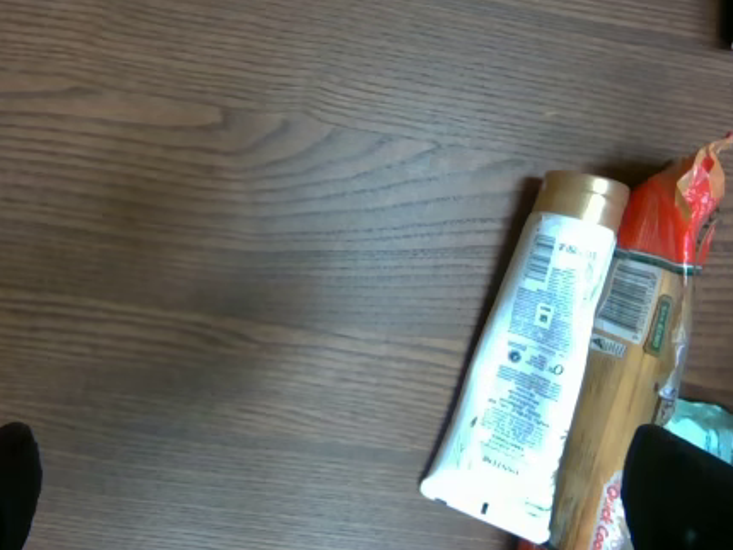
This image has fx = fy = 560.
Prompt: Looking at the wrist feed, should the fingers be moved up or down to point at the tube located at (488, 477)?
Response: down

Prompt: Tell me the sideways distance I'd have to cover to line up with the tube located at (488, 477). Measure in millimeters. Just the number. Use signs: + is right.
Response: +99

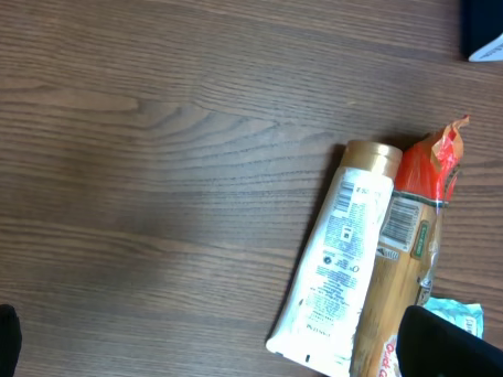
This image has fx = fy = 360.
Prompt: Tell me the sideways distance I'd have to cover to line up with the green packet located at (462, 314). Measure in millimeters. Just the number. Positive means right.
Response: +264

